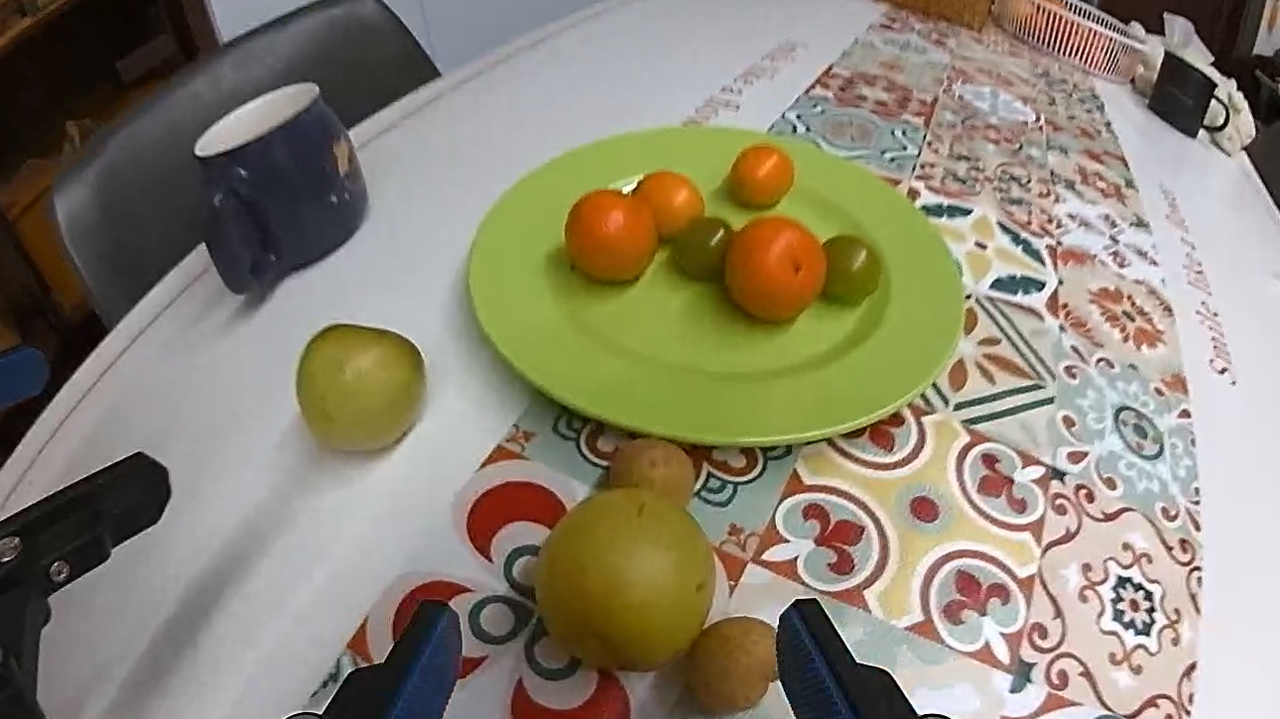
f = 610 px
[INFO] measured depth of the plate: 21.4 cm.
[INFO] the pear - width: 4.6 cm.
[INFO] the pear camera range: 14.4 cm.
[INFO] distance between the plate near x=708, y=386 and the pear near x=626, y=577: 9.2 cm.
